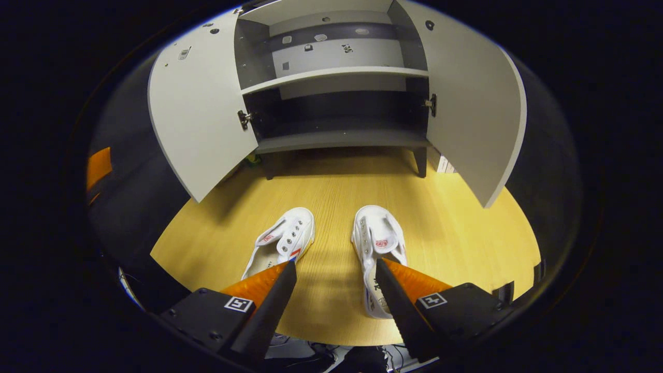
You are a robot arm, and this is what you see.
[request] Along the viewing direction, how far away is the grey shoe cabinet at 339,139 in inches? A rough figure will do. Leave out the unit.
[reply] 15
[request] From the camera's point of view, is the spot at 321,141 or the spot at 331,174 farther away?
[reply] spot at 331,174
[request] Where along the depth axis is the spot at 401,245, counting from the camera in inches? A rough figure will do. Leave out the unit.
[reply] 8
